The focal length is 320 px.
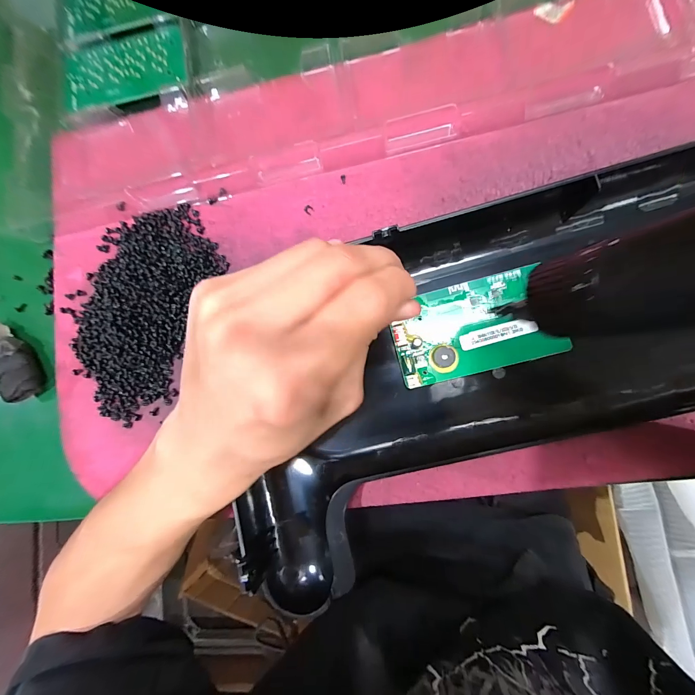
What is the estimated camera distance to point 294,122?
0.821ft

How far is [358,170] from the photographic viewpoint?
241mm

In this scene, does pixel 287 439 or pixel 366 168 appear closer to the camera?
pixel 287 439

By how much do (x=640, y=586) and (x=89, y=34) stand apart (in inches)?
36.75

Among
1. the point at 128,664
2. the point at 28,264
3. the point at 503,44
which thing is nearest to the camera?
the point at 128,664

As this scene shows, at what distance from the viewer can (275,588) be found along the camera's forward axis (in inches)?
7.73

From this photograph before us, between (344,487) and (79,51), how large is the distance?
40.8 cm

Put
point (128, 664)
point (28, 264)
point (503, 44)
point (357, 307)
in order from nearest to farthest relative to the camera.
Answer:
point (357, 307)
point (128, 664)
point (503, 44)
point (28, 264)

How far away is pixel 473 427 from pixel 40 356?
34.3 cm

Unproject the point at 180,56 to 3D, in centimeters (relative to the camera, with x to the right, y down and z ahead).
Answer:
(-13.4, -23.5, 26.0)

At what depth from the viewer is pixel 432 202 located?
233mm

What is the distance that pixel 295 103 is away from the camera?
9.93 inches

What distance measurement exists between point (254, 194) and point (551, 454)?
0.28 metres

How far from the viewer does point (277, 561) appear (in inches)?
8.06

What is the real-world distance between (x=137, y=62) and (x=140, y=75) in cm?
1.1

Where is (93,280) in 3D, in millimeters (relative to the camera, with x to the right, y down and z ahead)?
(-200, -52, 254)

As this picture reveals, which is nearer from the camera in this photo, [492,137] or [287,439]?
[287,439]

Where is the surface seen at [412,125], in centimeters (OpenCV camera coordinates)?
(4.8, -16.4, 23.7)

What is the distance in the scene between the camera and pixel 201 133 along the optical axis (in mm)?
263

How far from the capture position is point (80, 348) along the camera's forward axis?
9.82 inches

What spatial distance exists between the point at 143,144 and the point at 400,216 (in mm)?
225

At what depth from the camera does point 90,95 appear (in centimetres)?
26.4

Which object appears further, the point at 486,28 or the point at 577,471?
the point at 486,28
